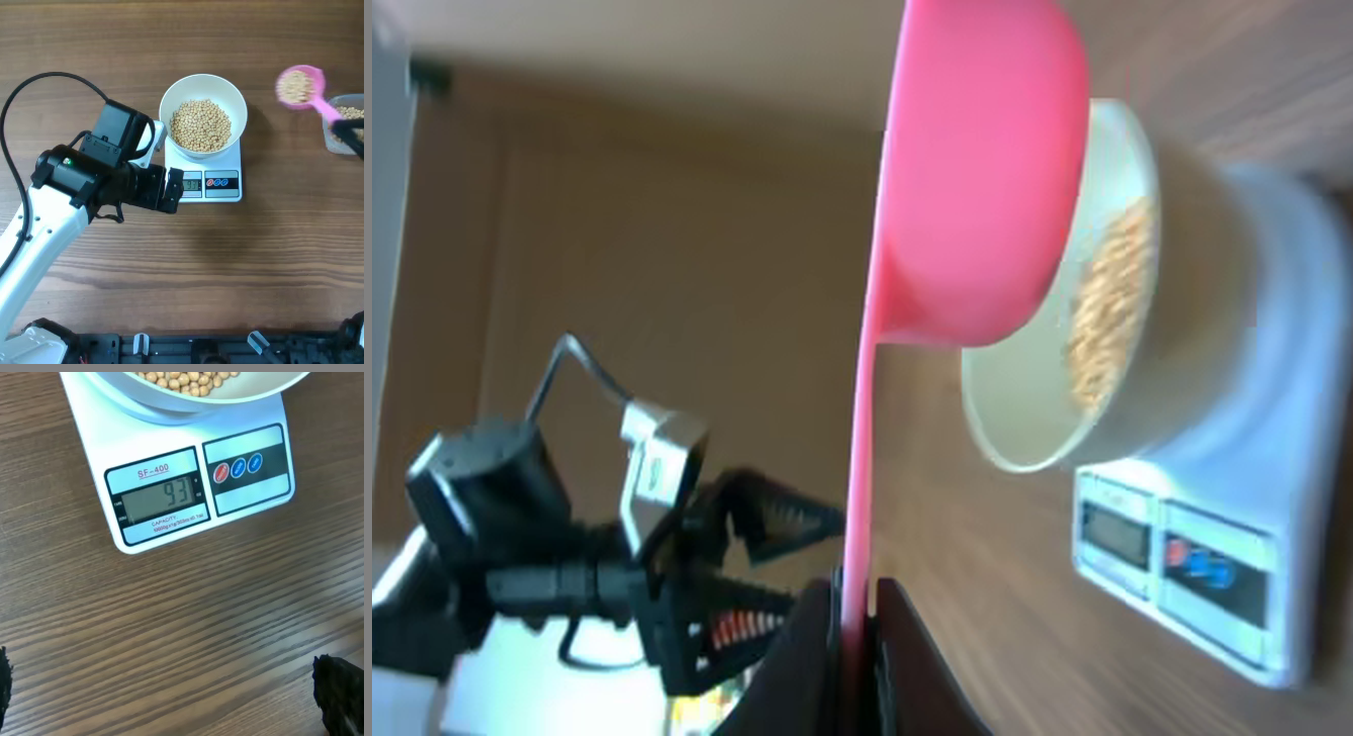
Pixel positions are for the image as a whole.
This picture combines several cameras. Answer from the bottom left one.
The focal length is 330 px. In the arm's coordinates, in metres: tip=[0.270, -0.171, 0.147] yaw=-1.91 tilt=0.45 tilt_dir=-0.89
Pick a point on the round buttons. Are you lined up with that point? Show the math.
Round buttons: at (238, 468)
Spot straight below the gripper: (117, 582)
Gap right in the image ≈ 0.087 m
Gap up in the image ≈ 0.087 m
Image right, in the arm's axes = (cos(yaw), sin(yaw)) = (cos(-1.91), sin(-1.91)) = (-0.333, -0.943)
Image up, in the arm's axes = (-sin(yaw), cos(yaw)) = (0.943, -0.333)
Move = gap right × image right + gap up × image up = 0.087 × (-0.333, -0.943) + 0.087 × (0.943, -0.333) = (0.053, -0.111) m
Target = tip + move = (0.270, -0.171) + (0.053, -0.111) = (0.323, -0.282) m
Distance to move = √(0.053² + (-0.111)²) = 0.123 m
Lined up (within 0.02 m)? 0.123 ≥ 0.02, so no
